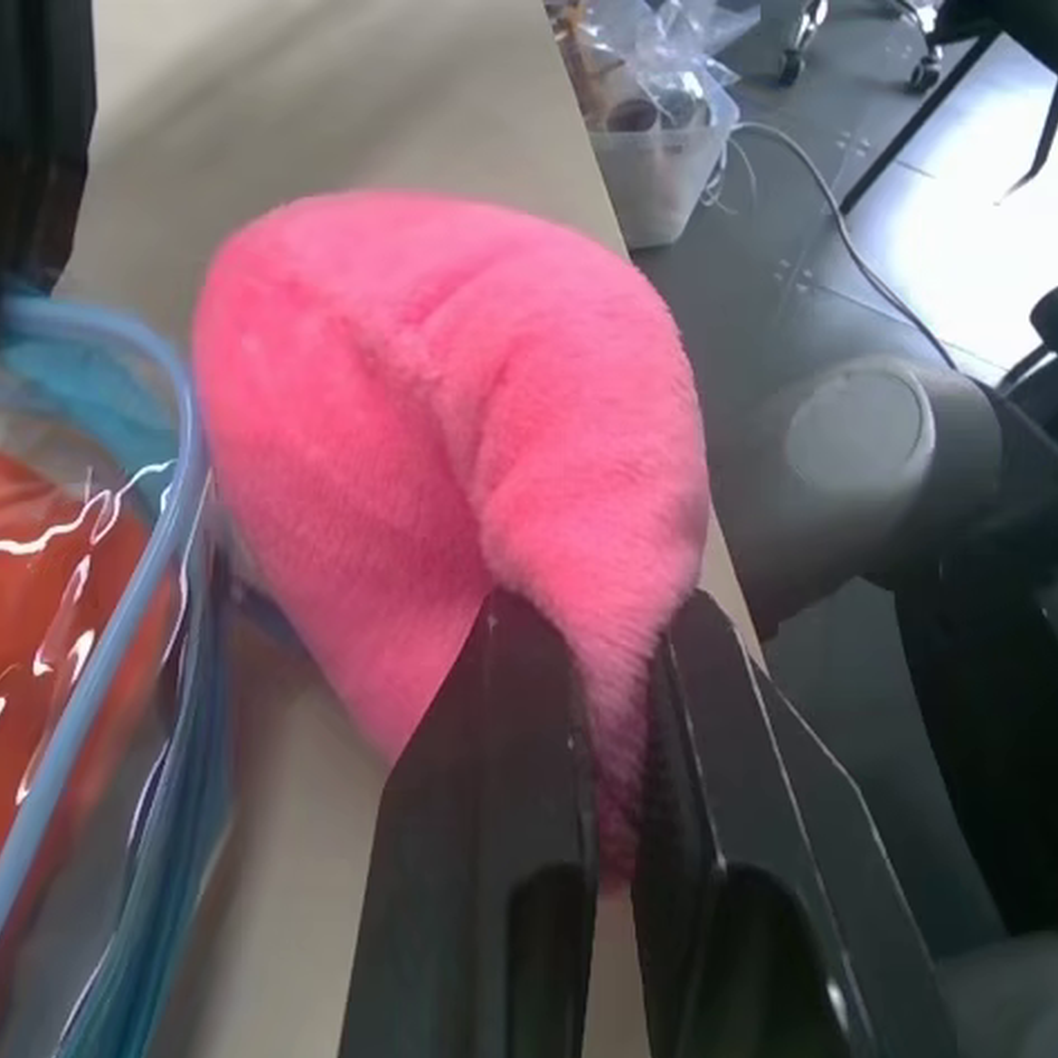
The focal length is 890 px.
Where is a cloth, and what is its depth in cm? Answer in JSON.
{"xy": [446, 385], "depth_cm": 8.5}
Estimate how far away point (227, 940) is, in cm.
13.0
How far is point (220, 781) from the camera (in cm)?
14.0
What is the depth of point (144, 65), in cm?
25.7
